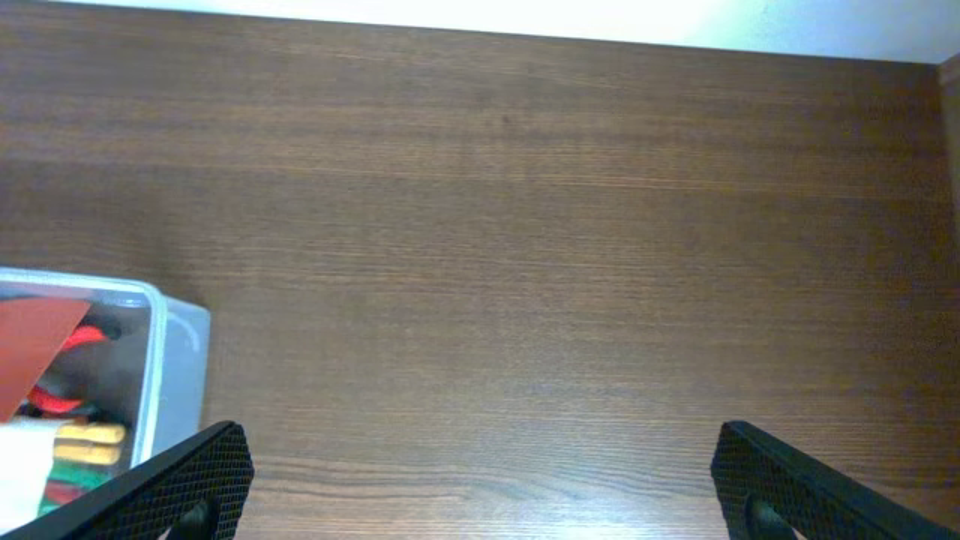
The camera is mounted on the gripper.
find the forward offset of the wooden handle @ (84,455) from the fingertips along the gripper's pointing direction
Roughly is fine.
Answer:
The wooden handle @ (84,455) is 19 centimeters ahead.
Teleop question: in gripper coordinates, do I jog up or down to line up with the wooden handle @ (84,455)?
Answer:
You'd move down.
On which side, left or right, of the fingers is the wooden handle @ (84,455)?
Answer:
Confirmed: left.
